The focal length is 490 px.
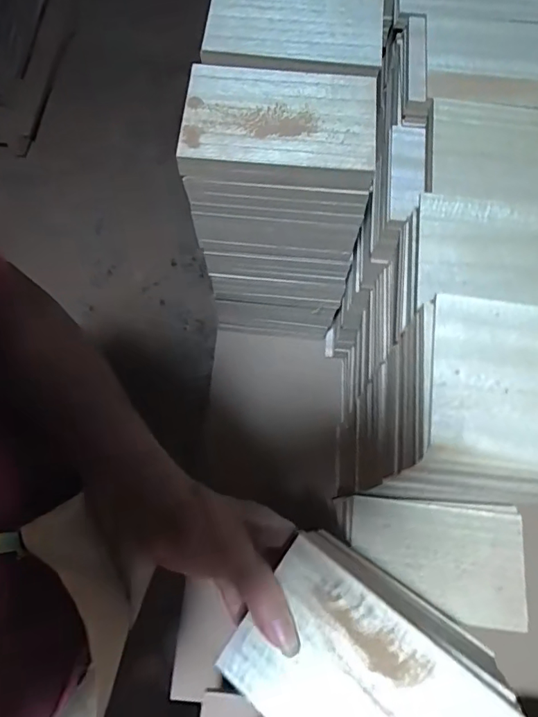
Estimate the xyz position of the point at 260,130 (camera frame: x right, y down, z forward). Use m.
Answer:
(-0.007, -0.188, 0.388)

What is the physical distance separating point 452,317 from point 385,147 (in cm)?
18.8

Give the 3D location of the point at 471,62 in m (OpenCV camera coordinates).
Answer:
(0.180, -0.264, 0.411)

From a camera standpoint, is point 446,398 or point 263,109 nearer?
point 446,398

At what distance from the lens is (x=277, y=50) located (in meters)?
0.43

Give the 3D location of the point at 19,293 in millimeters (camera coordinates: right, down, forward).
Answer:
(-188, -50, 370)

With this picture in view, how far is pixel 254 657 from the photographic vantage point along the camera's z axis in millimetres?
331

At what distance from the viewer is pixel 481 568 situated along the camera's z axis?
45.8 centimetres

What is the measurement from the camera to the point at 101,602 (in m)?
0.33

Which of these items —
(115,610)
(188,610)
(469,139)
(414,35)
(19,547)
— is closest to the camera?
(19,547)

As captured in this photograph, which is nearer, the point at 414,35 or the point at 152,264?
the point at 414,35

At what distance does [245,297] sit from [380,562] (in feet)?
1.12

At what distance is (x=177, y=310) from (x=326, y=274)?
42.98 inches

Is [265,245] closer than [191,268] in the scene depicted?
Yes

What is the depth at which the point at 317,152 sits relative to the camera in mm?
384

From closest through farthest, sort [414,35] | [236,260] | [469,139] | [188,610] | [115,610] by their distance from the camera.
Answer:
[115,610] → [469,139] → [414,35] → [236,260] → [188,610]

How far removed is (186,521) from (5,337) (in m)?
0.21

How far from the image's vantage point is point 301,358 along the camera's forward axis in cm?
75.8

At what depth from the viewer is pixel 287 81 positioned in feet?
1.32

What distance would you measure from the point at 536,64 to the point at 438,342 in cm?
30.5

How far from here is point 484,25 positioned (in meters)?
0.42

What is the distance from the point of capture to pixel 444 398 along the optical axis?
28.6 cm

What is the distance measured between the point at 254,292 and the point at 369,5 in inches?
12.73
